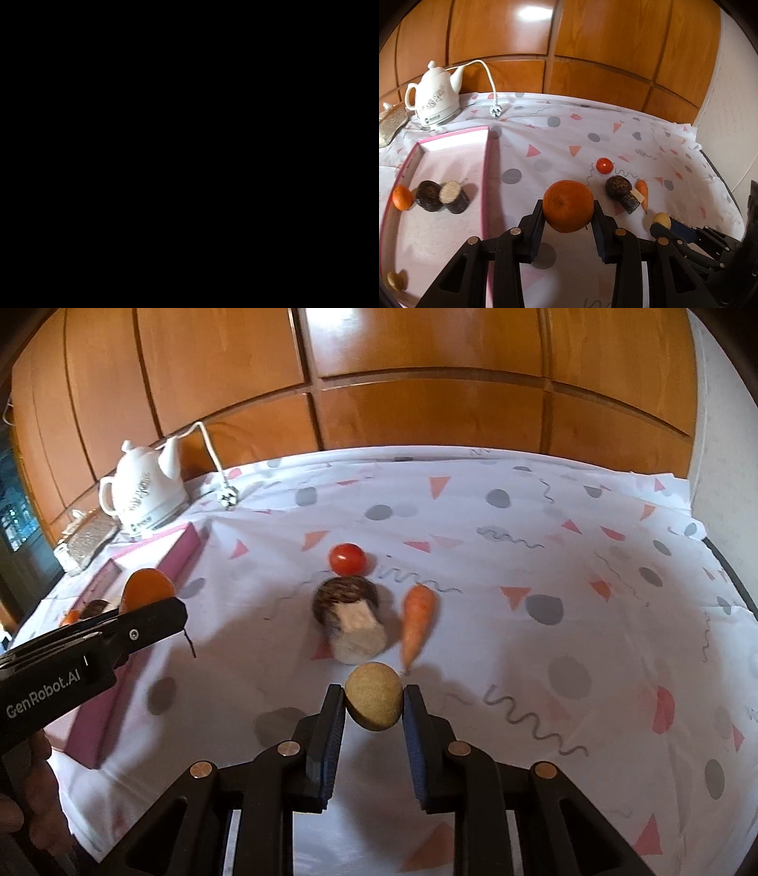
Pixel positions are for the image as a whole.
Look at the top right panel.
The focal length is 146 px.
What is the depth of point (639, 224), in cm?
18.0
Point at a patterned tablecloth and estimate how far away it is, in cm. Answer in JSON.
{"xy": [615, 141], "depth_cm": 33.8}
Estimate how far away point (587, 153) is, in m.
0.283
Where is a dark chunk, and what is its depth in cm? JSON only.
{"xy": [631, 200], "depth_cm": 18.1}
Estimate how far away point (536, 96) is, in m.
0.410
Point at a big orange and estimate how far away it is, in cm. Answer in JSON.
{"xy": [568, 206], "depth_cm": 9.4}
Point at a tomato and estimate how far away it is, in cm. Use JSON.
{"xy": [604, 165], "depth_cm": 23.9}
